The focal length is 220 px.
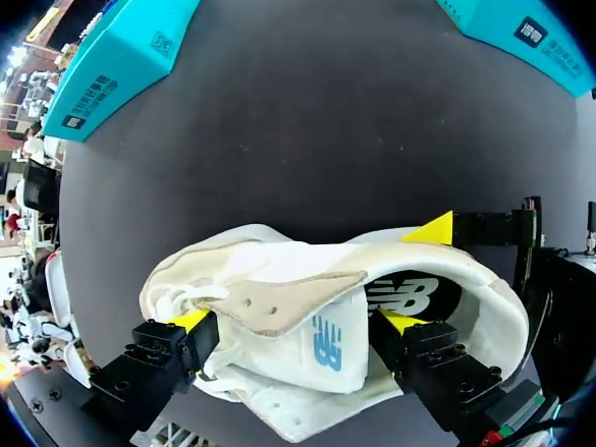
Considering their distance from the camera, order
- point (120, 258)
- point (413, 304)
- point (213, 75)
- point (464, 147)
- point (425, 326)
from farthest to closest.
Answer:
point (120, 258) > point (213, 75) > point (464, 147) > point (413, 304) > point (425, 326)

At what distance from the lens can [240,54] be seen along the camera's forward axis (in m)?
0.192

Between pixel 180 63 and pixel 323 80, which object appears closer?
pixel 323 80

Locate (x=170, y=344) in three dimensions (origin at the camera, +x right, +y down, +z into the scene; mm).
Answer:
(-47, 44, 60)

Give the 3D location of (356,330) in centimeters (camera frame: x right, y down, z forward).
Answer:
(2.3, 4.2, 7.5)

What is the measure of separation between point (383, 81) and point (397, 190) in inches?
4.22

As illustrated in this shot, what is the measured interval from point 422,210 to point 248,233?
14.3cm

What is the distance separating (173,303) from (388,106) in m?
0.224

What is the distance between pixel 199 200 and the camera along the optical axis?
0.665ft

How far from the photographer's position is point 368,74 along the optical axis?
0.533 ft

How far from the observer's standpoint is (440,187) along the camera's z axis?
152mm

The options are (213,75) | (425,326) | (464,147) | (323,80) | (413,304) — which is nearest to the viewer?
(425,326)

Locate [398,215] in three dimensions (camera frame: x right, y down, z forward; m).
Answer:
(0.081, -0.007, 0.161)

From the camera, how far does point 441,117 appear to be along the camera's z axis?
0.487ft

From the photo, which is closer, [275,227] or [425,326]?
[425,326]

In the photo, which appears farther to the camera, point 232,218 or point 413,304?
point 232,218

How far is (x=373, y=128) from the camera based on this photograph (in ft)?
0.538

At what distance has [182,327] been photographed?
0.074 metres

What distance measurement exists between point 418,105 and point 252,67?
0.575ft

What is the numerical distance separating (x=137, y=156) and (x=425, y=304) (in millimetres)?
363

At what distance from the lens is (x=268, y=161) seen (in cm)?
18.5

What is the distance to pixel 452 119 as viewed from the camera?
14.6 cm
